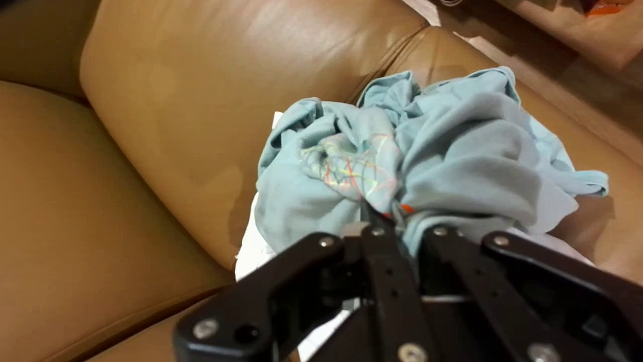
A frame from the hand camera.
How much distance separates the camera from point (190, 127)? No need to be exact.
About 23 in
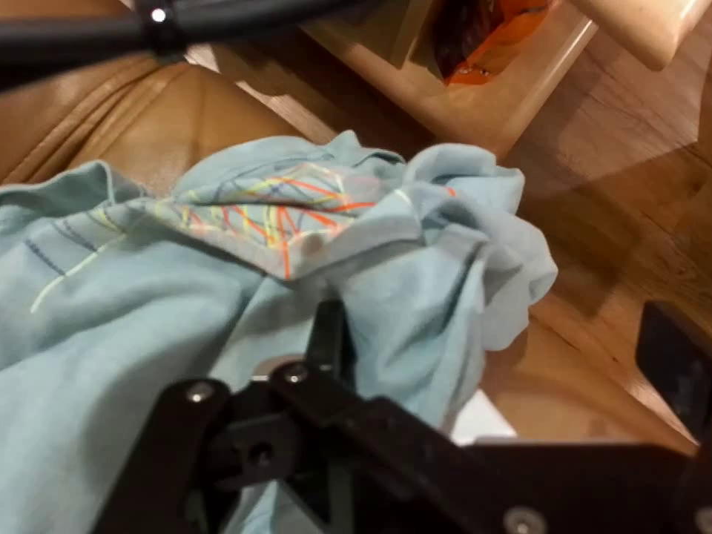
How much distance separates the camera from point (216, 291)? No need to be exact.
About 7 in
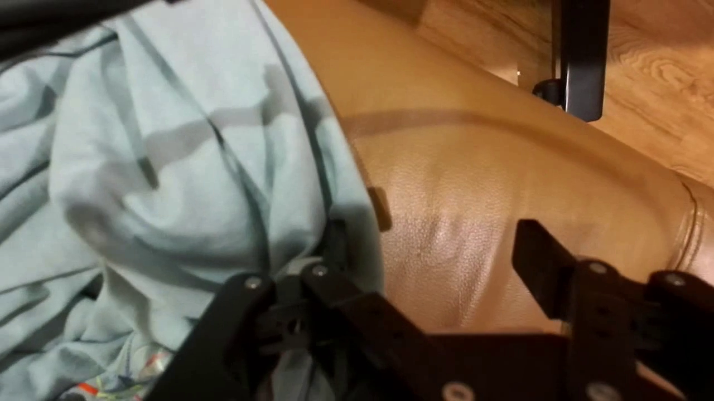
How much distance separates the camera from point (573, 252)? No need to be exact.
About 11 in
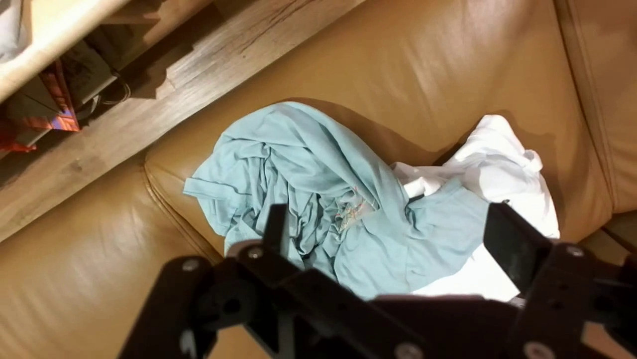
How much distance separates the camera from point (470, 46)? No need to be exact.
About 18 in
